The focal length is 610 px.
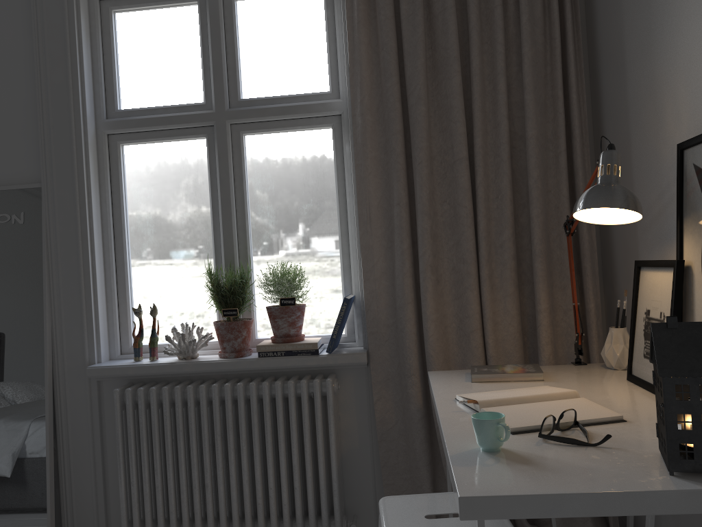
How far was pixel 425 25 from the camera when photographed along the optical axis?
2238 mm

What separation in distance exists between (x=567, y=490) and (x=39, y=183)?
2.26 metres

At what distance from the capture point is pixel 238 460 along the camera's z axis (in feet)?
7.49

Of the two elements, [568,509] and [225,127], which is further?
[225,127]

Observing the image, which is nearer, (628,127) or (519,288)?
(628,127)

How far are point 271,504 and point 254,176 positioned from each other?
50.0 inches

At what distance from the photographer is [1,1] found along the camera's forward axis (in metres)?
2.46

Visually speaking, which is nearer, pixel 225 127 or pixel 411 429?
pixel 411 429

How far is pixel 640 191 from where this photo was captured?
1861mm

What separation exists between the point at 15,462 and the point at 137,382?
542mm

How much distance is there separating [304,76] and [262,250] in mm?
731

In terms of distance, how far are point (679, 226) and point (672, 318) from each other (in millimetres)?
558

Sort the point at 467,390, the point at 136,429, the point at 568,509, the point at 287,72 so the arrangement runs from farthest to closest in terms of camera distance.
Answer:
the point at 287,72
the point at 136,429
the point at 467,390
the point at 568,509

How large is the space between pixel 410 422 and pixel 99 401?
48.5 inches

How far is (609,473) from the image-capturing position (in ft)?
3.27

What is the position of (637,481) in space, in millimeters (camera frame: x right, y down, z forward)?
(451, 346, 958)

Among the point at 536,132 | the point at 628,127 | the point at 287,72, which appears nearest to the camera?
the point at 628,127

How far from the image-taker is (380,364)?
7.39ft

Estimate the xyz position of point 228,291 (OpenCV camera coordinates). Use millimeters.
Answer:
(-468, 117, 2324)

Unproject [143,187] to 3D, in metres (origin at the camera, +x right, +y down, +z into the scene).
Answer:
(-0.86, -0.31, 2.53)

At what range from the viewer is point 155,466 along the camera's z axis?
226 centimetres

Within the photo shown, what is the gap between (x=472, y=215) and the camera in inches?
85.3

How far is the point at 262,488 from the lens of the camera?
224 cm
